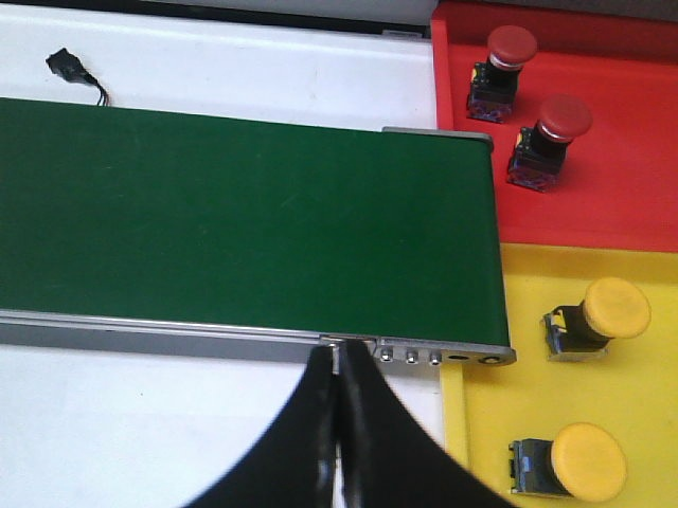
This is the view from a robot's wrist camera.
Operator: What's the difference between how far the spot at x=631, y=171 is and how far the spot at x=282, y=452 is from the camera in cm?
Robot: 37.5 cm
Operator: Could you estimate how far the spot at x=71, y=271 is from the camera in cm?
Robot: 30.4 cm
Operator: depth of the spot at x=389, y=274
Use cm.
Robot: 31.8 cm
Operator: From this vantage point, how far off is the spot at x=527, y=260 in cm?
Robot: 38.5 cm
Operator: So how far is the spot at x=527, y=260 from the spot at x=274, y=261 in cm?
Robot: 19.1 cm
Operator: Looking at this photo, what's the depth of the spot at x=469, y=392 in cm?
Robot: 35.3 cm
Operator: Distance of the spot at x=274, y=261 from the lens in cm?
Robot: 31.6 cm
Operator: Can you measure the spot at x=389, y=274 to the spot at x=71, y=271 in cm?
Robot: 18.6 cm
